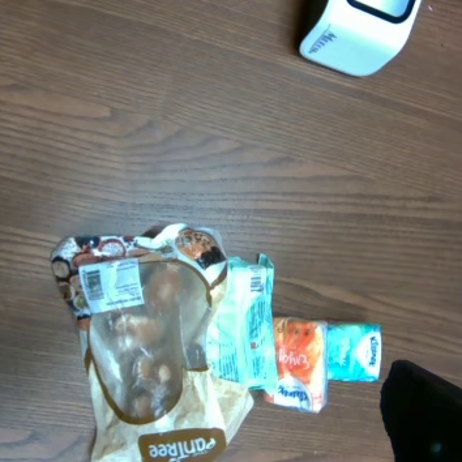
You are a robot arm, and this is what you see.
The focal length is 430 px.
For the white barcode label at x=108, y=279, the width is 0.048 m.
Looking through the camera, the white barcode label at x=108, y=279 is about 0.338 m away.
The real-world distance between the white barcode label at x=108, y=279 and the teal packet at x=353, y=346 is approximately 0.240 m.
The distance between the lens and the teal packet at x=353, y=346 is 0.400 m.
